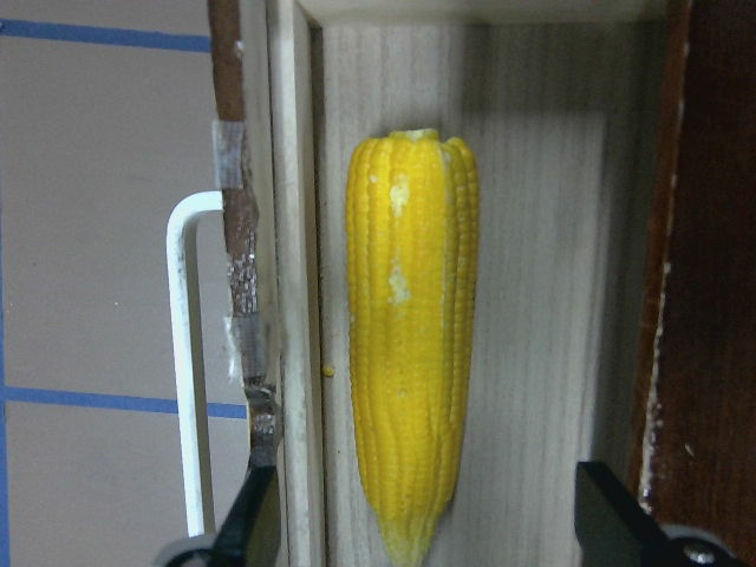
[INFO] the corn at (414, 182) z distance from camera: 7.4 inches
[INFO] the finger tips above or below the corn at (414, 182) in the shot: below
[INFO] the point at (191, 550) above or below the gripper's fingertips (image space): below
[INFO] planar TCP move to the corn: left by 0.1 inches, then up by 3.5 inches
